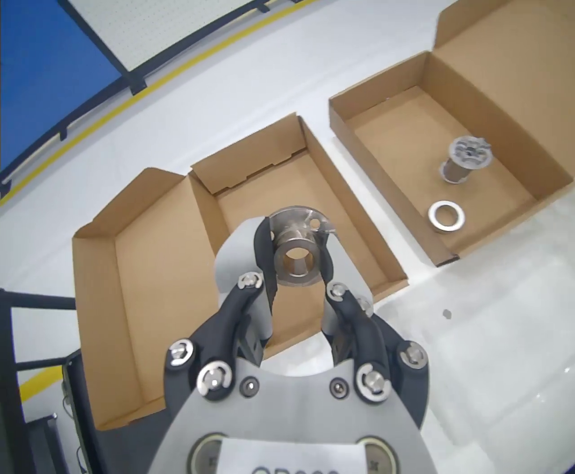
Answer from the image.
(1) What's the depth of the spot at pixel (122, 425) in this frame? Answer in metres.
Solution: Somewhere near 0.254 metres.
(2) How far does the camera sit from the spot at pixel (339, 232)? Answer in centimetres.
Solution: Around 34.5 centimetres.
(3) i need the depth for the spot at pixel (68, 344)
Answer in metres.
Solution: Close to 0.563 metres.
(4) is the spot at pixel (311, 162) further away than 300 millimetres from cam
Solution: yep
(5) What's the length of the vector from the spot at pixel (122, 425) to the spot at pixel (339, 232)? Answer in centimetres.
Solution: My estimate is 39.9 centimetres.
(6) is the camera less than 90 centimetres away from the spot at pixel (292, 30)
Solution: yep
